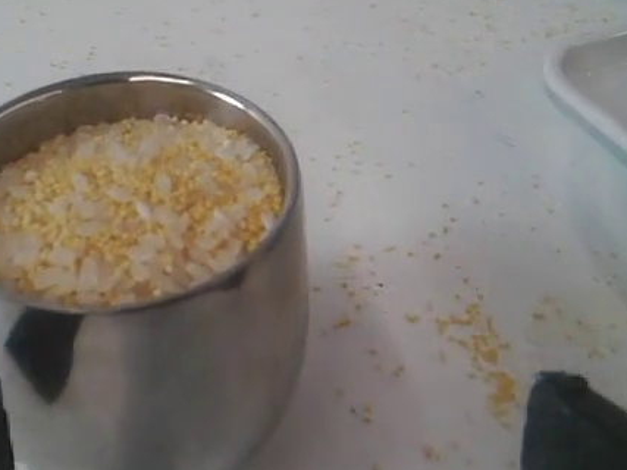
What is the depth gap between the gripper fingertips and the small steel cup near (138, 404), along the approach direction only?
0.7 centimeters
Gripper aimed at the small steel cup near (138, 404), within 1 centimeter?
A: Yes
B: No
B
